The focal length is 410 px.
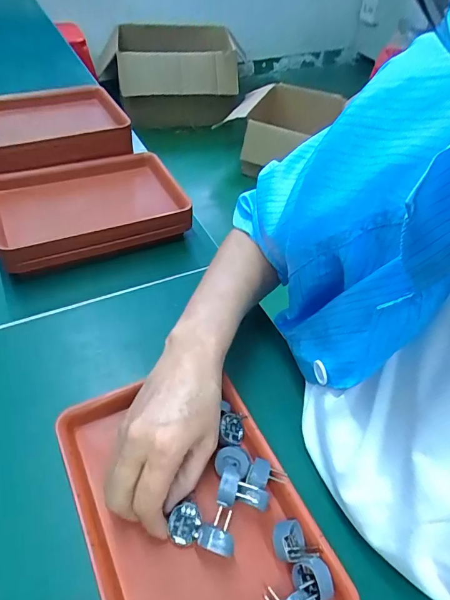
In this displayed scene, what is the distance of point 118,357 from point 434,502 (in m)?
0.307

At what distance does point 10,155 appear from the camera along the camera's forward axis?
20.71 inches

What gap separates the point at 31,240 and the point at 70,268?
10.4 centimetres

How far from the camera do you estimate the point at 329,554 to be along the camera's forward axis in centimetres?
29.8

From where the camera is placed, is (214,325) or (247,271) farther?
(247,271)

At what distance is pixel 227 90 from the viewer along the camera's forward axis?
7.330ft

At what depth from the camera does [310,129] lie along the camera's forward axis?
2141 millimetres

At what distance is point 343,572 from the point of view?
29.0 cm

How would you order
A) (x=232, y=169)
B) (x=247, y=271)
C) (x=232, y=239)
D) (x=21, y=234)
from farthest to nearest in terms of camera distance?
(x=232, y=169)
(x=21, y=234)
(x=232, y=239)
(x=247, y=271)

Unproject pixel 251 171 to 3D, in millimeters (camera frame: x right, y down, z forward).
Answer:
(126, -610, 1932)

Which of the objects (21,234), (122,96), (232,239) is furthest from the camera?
(122,96)

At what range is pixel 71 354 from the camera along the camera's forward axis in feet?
1.391

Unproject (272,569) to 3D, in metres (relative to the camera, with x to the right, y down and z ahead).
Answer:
(0.036, 0.204, 0.308)

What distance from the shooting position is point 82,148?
56.5 centimetres

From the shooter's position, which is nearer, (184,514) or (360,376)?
(360,376)

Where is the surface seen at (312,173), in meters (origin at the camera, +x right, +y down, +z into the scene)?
(0.059, -0.085, 0.274)

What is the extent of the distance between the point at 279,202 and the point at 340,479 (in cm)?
22.8

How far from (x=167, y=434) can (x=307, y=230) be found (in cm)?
17.5

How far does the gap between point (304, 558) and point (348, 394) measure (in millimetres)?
120

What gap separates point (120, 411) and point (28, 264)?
0.214 metres

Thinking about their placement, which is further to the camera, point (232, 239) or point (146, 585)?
point (232, 239)

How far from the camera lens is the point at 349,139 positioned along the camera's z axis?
253mm

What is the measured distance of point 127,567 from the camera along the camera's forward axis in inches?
11.88
